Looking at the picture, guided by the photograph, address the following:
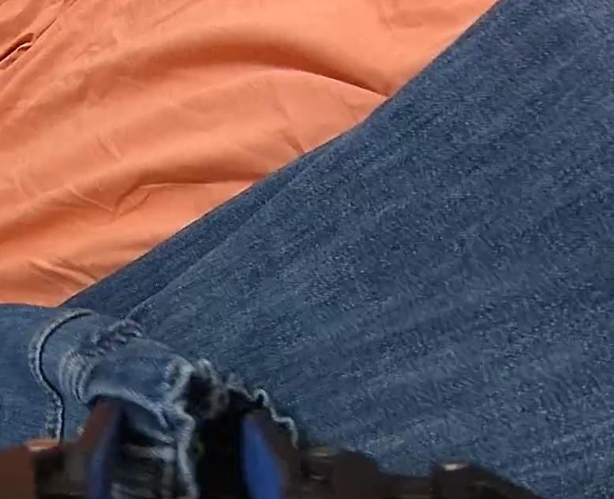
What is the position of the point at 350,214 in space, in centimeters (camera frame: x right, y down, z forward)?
(1.5, -1.2, 20.4)

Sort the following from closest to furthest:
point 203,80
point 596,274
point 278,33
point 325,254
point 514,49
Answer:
point 596,274
point 514,49
point 325,254
point 278,33
point 203,80

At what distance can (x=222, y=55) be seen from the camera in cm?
30.4

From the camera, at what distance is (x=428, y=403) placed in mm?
157

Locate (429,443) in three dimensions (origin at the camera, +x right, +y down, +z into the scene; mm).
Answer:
(35, 51, 151)

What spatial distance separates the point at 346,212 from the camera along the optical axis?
20.6 centimetres

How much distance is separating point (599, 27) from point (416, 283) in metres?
0.10

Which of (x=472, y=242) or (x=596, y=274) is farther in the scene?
(x=472, y=242)

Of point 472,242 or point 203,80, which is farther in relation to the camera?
point 203,80

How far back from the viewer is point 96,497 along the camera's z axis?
3.31 inches

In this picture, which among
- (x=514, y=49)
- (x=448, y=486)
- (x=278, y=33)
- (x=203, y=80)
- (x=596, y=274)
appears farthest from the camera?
(x=203, y=80)

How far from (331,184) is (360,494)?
144 millimetres

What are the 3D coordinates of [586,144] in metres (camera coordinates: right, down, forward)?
(0.079, -0.029, 0.149)

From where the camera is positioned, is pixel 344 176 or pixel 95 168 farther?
pixel 95 168

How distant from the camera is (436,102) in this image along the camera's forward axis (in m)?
0.19

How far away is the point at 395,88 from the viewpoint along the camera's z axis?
21.9 cm

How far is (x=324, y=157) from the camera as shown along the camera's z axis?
217 millimetres

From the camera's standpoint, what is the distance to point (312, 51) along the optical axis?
0.25m

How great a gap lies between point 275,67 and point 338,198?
9.6 centimetres

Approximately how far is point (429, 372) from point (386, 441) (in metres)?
0.02

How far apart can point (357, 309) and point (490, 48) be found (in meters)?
0.09

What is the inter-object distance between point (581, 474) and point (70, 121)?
43.5cm

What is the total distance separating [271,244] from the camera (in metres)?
0.22
